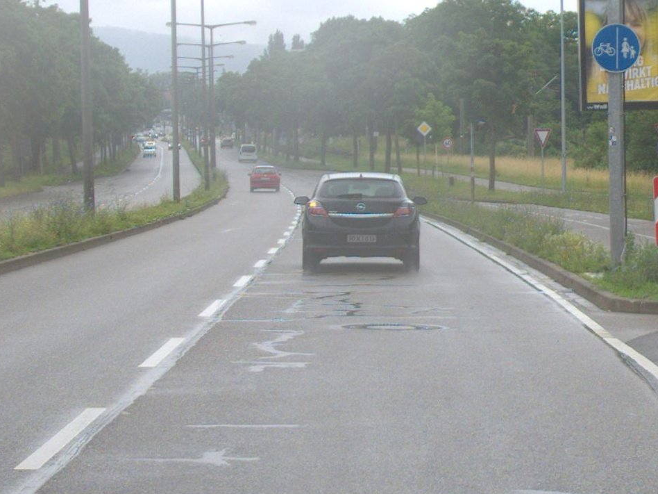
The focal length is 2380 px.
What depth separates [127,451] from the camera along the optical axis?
12604mm

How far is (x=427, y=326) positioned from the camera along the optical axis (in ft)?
73.7

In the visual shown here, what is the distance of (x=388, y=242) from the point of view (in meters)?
33.1

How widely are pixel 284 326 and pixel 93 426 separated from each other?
8601 millimetres

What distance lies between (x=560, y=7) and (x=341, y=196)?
18.2 ft

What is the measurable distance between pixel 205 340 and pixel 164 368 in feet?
8.68

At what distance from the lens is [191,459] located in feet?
40.2

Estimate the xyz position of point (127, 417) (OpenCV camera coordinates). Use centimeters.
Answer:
(-122, 102, 1440)

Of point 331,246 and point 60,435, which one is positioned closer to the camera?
point 60,435

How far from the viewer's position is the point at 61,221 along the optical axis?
127ft

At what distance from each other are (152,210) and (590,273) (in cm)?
2809

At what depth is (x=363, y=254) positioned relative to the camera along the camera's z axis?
33181 mm

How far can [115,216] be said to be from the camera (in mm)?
47254

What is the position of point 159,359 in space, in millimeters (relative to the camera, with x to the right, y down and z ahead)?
(-1304, 862, 18422)

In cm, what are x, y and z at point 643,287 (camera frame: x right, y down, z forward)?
(339, 44, 2560)

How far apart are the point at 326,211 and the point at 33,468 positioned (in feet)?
70.7

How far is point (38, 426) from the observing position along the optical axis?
1396 centimetres

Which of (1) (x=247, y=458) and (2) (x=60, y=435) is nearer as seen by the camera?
(1) (x=247, y=458)

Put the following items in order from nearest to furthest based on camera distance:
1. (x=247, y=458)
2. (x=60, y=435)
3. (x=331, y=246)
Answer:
(x=247, y=458), (x=60, y=435), (x=331, y=246)

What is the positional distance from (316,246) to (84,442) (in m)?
19.8

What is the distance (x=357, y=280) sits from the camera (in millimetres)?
30827

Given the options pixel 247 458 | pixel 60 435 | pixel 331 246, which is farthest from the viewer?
pixel 331 246
